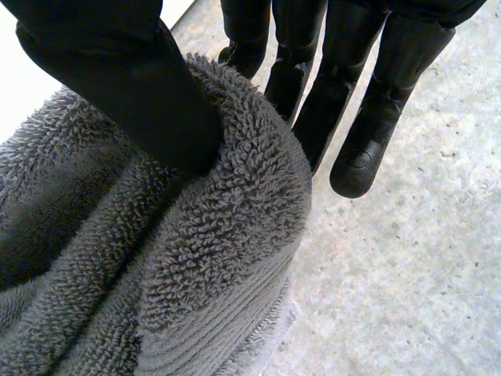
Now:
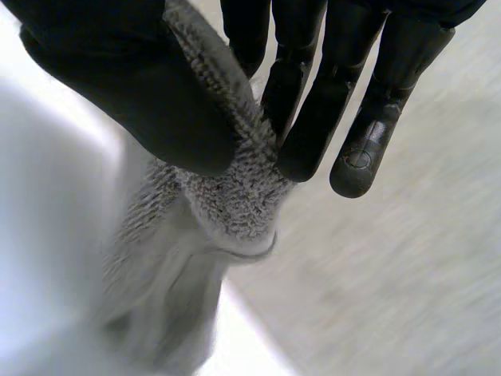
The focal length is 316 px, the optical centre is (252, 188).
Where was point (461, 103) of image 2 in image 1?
[489, 193]
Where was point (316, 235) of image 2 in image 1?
[362, 328]
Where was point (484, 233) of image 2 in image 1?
out of view
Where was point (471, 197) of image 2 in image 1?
out of view
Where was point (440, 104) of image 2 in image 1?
[469, 196]
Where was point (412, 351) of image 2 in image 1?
out of view
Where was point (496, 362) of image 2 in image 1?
out of view
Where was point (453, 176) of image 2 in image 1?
[495, 266]
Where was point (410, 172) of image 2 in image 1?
[449, 262]
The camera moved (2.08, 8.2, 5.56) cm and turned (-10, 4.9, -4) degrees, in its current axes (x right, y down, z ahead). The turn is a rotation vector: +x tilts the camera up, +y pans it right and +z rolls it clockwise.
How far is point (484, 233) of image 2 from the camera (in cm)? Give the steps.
Match in image 1: out of view, so can't triangulate
Depth ≈ 51.5 cm
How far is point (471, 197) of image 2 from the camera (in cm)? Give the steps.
Match in image 1: out of view, so can't triangulate
Depth ≈ 52.1 cm
